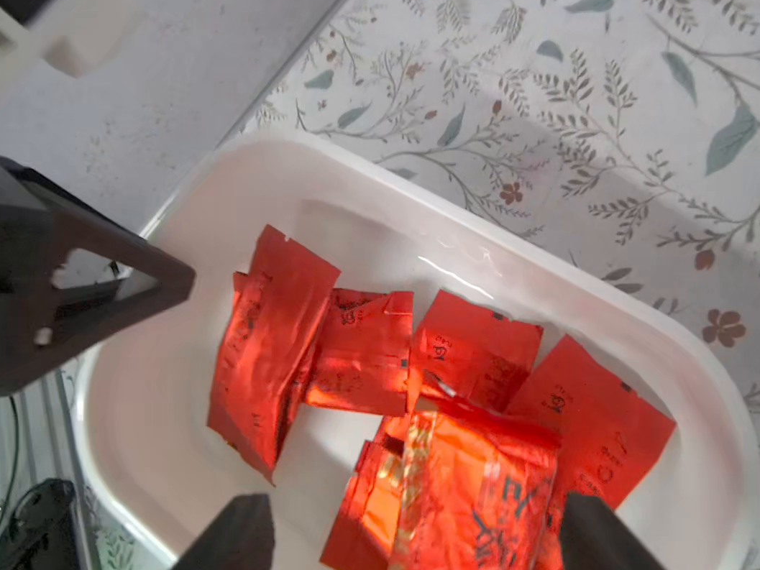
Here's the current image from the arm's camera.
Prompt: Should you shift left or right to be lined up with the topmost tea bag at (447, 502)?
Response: right

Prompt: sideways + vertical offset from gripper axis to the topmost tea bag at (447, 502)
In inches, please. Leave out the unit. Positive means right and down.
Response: 0.5, 3.0

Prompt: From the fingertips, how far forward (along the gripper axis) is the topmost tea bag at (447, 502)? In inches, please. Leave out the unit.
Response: 2.6

